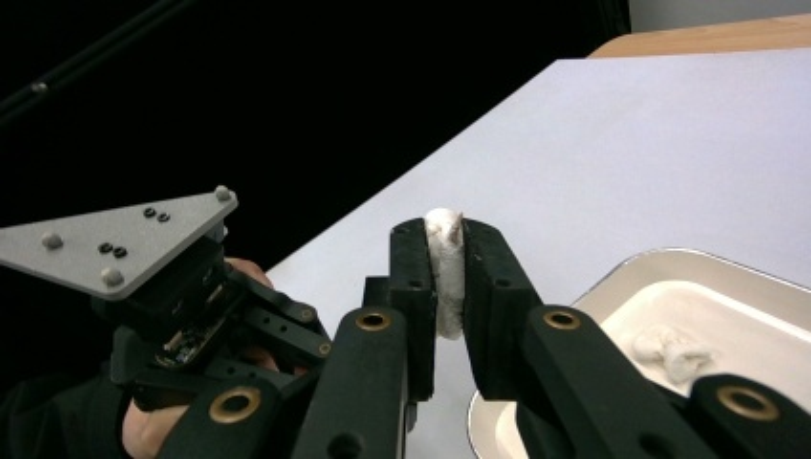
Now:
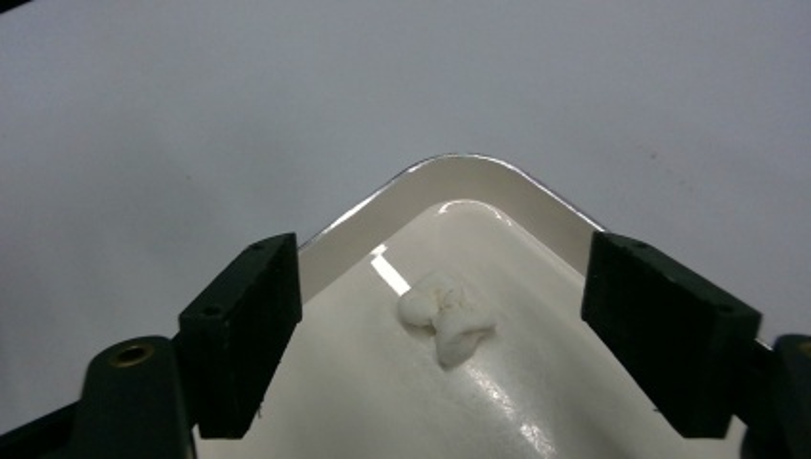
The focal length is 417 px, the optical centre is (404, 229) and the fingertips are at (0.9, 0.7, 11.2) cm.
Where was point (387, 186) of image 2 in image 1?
[609, 276]
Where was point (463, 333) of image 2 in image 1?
[684, 356]
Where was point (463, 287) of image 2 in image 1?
[680, 334]
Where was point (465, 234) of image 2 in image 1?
[676, 302]
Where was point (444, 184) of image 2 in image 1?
[652, 271]
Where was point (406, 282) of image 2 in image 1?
[634, 335]
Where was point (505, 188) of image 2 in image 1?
[702, 268]
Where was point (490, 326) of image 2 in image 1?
[706, 353]
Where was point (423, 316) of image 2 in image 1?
[652, 350]
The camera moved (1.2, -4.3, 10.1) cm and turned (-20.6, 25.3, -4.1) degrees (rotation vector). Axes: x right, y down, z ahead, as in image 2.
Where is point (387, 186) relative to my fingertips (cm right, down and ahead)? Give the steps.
Match in image 1: (609, 276)
Lens distortion: small
With the camera's turn undone = (609, 276) rotated by (20.6, -25.3, 4.1) degrees = (412, 132)
Disparity in y = 132 − 186 = -54 px
Pixels from centre = 132 − 229 = -97 px
Depth = (focal length × move down − pixels from centre × move ahead) ÷ disparity = (417 × (-4.3) − (-97) × 10.1) ÷ (-54) = (-1793.1 − (-979.7)) ÷ (-54) = -813.4 ÷ (-54) = 15.1 cm
Right of the camera = (x − centre x) × depth ÷ focal length = (387 − 404) × 15.1 ÷ 417 = -0.6 cm
Down from the camera = (y − centre y) × depth ÷ focal length = (186 − 229) × 15.1 ÷ 417 = -1.6 cm
Offset = (right, down, depth) − fingertips = (-0.6, -1.6, 15.1) − (0.9, 0.7, 11.2) = (-1.5, -2.3, 3.9) cm
Between the fingers? no
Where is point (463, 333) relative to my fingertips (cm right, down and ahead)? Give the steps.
Match in image 1: (684, 356)
Lens distortion: small
With the camera's turn undone = (684, 356) rotated by (20.6, -25.3, 4.1) degrees = (457, 203)
Disparity in y = 203 − 333 = -130 px
Pixels from centre = 203 − 229 = -26 px
Depth = (focal length × move down − pixels from centre × move ahead) ÷ disparity = (417 × (-4.3) − (-26) × 10.1) ÷ (-130) = (-1793.1 − (-262.6)) ÷ (-130) = -1530.5 ÷ (-130) = 11.8 cm
Right of the camera = (x − centre x) × depth ÷ focal length = (463 − 404) × 11.8 ÷ 417 = 1.7 cm
Down from the camera = (y − centre y) × depth ÷ focal length = (333 − 229) × 11.8 ÷ 417 = 2.9 cm
Offset = (right, down, depth) − fingertips = (1.7, 2.9, 11.8) − (0.9, 0.7, 11.2) = (0.8, 2.2, 0.6) cm
Between the fingers? no
